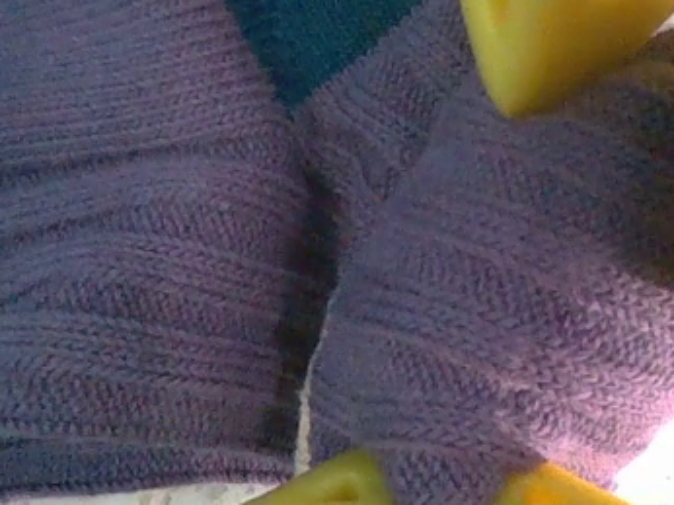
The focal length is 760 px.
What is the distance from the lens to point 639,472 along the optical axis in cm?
12.1

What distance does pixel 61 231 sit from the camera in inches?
3.90

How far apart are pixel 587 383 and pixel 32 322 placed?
63 millimetres

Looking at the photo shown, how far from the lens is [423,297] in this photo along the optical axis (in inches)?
2.99

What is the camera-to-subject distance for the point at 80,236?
0.319 ft

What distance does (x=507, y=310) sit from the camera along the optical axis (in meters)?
0.07

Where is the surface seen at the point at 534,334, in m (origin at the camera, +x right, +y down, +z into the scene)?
(0.019, 0.008, 0.071)

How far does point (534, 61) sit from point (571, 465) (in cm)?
4.1

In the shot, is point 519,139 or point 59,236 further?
point 59,236

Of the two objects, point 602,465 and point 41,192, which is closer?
point 602,465

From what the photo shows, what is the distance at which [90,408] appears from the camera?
0.09 meters

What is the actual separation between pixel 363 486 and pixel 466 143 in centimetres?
3.8

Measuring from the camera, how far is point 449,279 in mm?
75

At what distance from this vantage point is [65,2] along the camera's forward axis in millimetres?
100

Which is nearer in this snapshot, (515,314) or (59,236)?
(515,314)

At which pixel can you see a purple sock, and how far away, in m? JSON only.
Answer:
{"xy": [41, 207], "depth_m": 0.100}

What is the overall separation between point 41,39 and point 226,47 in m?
0.02

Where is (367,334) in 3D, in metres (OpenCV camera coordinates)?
(0.003, 0.008, 0.080)
